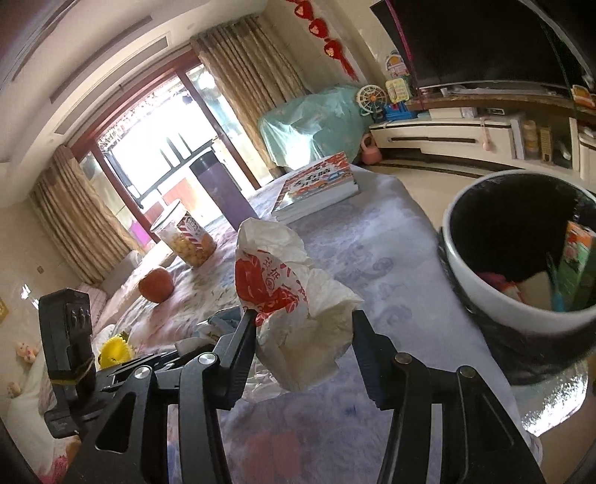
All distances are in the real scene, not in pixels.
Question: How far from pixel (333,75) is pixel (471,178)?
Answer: Approximately 1641 mm

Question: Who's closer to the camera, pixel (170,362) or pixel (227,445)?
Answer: Pixel (227,445)

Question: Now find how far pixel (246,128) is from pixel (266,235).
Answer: Approximately 2384 mm

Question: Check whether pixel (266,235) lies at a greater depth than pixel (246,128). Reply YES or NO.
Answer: NO

